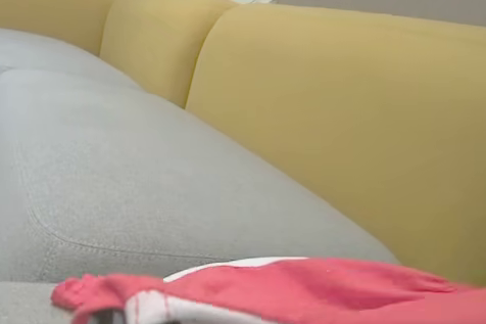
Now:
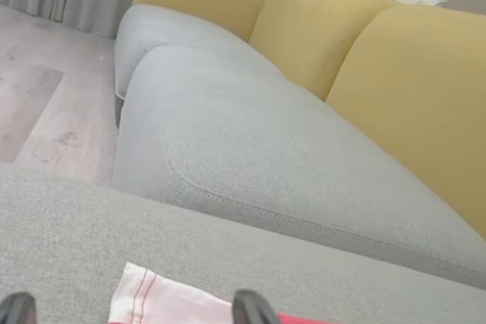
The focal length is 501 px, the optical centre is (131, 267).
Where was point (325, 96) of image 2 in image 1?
[184, 103]
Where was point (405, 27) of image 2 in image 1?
[249, 26]
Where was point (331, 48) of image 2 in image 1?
[181, 54]
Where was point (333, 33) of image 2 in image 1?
[180, 39]
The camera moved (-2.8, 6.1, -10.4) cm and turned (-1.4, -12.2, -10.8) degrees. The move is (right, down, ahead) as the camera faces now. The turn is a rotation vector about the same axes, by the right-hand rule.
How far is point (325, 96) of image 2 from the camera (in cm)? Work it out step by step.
Match in image 1: (184, 103)
Lens distortion: small
Corrected for the turn = (184, 103) rotated by (1.4, 12.2, 10.8) degrees = (330, 104)
Disparity in y = 104 − 96 = 8 px, too small to triangulate
Depth by eye ≈ 165.0 cm
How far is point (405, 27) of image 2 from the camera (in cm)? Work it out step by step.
Match in image 1: (249, 26)
Lens distortion: too large to triangulate
Depth by eye ≈ 128.0 cm
